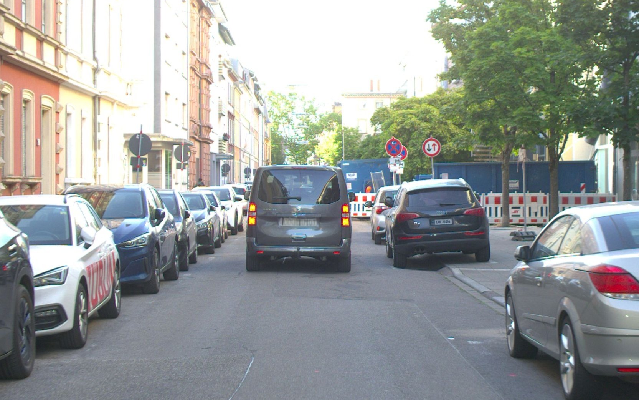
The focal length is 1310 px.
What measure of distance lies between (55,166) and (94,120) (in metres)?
5.59

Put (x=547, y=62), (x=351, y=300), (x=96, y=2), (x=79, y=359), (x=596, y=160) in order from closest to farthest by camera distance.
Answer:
1. (x=79, y=359)
2. (x=351, y=300)
3. (x=547, y=62)
4. (x=96, y=2)
5. (x=596, y=160)

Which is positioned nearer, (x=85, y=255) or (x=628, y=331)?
(x=628, y=331)

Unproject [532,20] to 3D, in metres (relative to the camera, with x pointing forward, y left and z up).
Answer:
(32.14, -5.22, 4.36)

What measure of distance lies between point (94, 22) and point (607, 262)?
32038 mm

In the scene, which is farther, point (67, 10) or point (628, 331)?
point (67, 10)

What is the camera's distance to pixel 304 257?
22244mm

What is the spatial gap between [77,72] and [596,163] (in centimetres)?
1710

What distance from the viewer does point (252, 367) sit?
1100 cm

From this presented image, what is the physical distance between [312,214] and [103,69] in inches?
764

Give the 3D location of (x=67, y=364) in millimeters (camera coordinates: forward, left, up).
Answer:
(11464, 2191, -1424)

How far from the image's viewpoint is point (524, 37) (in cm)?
3230

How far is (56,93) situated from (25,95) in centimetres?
338

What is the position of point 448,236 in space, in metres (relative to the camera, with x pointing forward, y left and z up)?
(24.86, -2.45, -0.68)

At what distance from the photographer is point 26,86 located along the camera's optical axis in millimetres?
29797

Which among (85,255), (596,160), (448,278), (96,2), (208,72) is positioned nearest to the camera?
(85,255)

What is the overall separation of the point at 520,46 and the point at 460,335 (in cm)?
1921

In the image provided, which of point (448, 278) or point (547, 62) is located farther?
point (547, 62)

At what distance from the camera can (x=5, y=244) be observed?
9783 mm

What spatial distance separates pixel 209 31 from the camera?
257ft

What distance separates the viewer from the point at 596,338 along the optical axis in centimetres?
881

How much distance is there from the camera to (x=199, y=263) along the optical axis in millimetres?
23934

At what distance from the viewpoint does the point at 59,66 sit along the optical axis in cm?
3226
